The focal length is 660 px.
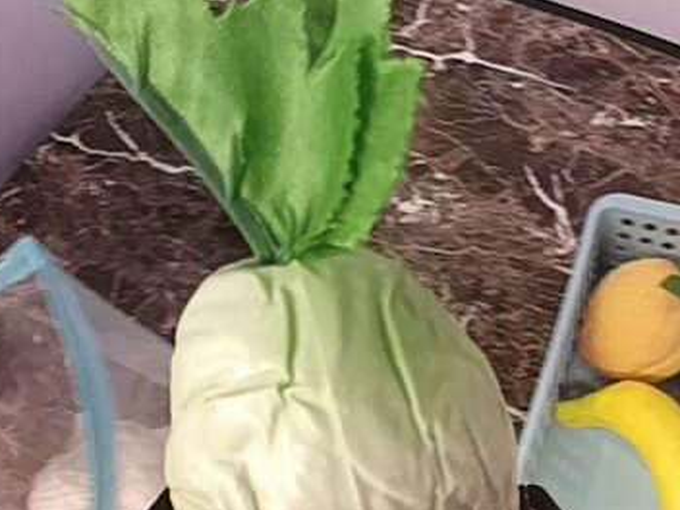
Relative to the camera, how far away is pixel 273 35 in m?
0.070

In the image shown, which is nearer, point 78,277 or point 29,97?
point 78,277

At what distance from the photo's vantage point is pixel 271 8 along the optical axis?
7.0 centimetres

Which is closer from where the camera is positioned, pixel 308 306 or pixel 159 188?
pixel 308 306

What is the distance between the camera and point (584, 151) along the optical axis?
0.490 meters

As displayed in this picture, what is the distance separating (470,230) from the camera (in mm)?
483

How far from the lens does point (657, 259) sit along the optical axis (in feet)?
1.200

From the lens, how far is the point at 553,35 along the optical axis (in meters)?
0.552

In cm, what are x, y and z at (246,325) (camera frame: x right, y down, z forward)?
(-1.0, 0.8, 7.1)

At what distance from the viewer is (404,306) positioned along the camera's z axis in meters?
0.074

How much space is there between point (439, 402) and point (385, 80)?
0.122ft

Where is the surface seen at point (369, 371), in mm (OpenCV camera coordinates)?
(3, 12, 69)

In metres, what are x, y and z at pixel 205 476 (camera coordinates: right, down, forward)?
(-0.015, 0.024, 0.069)

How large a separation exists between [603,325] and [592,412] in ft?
0.169

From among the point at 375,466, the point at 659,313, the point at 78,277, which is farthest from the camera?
the point at 78,277

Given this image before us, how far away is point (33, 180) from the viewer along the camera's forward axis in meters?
0.627

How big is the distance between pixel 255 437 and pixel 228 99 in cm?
3.6

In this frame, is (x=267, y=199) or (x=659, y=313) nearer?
(x=267, y=199)

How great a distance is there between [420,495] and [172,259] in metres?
0.493

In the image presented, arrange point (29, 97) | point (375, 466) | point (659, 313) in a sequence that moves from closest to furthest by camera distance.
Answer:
point (375, 466) < point (659, 313) < point (29, 97)

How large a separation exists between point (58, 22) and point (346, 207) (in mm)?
698

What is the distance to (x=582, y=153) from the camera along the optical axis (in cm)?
48.9

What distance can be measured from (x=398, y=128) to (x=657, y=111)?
494 mm
